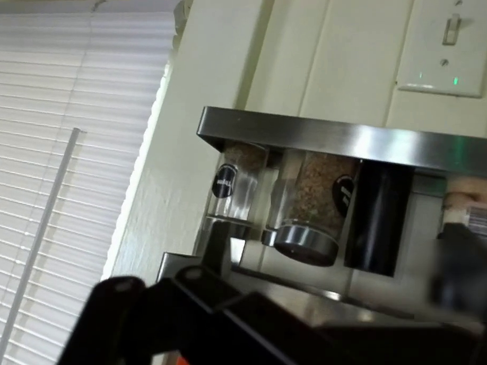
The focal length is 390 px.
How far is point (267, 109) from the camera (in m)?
0.40
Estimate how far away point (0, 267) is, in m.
0.59
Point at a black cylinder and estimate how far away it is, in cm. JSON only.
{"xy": [380, 217], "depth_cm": 28.8}
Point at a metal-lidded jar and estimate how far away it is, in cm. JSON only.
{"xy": [320, 196], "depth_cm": 27.6}
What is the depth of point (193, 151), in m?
0.40
